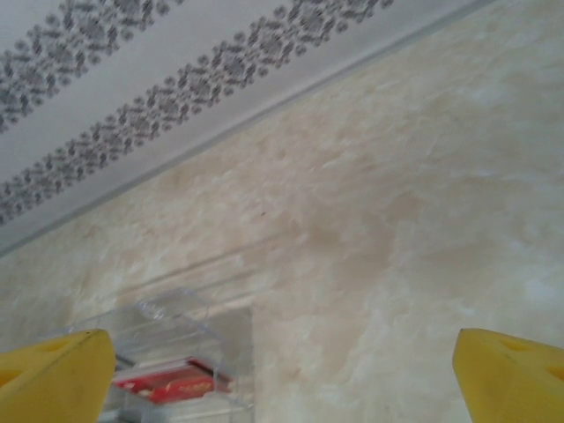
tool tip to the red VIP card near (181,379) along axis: 12 cm
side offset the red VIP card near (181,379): Left 8 cm
